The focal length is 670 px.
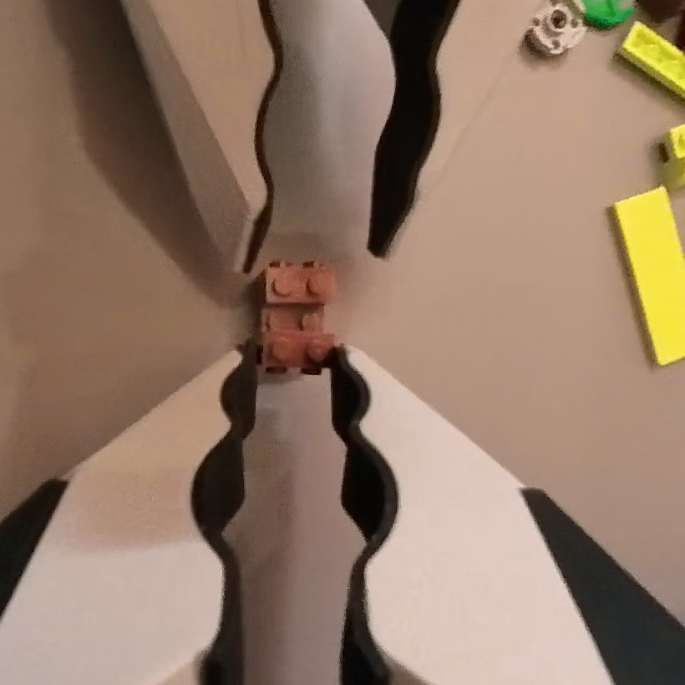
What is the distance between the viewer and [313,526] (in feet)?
0.58

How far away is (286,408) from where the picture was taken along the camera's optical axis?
177 mm

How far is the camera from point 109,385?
0.17m

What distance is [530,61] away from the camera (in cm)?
19.8

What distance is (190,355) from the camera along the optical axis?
0.563ft

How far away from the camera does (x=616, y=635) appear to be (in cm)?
7.2

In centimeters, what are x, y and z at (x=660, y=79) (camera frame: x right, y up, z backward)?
(8.9, 7.2, -20.7)

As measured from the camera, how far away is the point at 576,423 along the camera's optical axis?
0.20 m

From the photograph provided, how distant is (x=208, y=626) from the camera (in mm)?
69

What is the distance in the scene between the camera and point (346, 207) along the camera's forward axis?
0.18 metres

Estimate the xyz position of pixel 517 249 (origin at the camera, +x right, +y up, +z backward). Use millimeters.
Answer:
(48, 24, -195)
